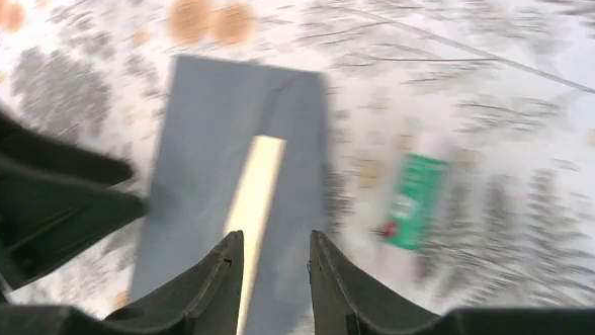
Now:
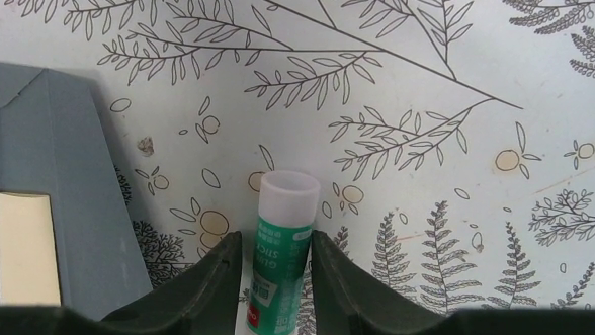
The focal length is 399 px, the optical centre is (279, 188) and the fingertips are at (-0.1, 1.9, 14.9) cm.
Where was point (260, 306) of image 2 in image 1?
[398, 220]
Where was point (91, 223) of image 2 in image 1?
[301, 159]
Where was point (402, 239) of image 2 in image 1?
[509, 198]
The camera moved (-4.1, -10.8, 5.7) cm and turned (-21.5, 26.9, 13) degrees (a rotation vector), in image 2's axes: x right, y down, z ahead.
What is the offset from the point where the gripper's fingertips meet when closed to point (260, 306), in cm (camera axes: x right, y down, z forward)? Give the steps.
Same point in image 1: (398, 220)
Lens distortion: small
Corrected for the turn = (398, 220) rotated by (21.5, -26.9, -13) degrees = (193, 60)
Parallax in y = 60 − 306 = -246 px
Pixels from centre = 60 − 188 = -128 px
Depth = (focal length × move down − pixels from centre × move ahead) / parallax = (399 × (-10.8) − (-128) × 5.7) / (-246) = (-4309.2 − (-729.6)) / (-246) = -3579.6 / (-246) = 14.6 cm
Right of the camera = (x − centre x) × depth / focal length = (260 − 279) × 14.6 / 399 = -0.7 cm
Down from the camera = (y − centre y) × depth / focal length = (306 − 188) × 14.6 / 399 = 4.3 cm
Offset = (right, down, depth) − fingertips = (-0.7, 4.3, 14.6) − (-0.1, 1.9, 14.9) = (-0.6, 2.4, -0.3) cm
Between the fingers? maybe
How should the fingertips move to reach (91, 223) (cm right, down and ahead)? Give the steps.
Same point in image 1: (301, 159)
Lens distortion: small
Corrected for the turn = (301, 159) rotated by (21.5, -26.9, -13) degrees = (64, 2)
Parallax in y = 2 − 223 = -221 px
Pixels from centre = 2 − 188 = -186 px
Depth = (focal length × move down − pixels from centre × move ahead) / parallax = (399 × (-10.8) − (-186) × 5.7) / (-221) = (-4309.2 − (-1060.2)) / (-221) = -3249 / (-221) = 14.7 cm
Right of the camera = (x − centre x) × depth / focal length = (91 − 279) × 14.7 / 399 = -6.9 cm
Down from the camera = (y − centre y) × depth / focal length = (223 − 188) × 14.7 / 399 = 1.3 cm
Offset = (right, down, depth) − fingertips = (-6.9, 1.3, 14.7) − (-0.1, 1.9, 14.9) = (-6.8, -0.6, -0.2) cm
Between the fingers? no
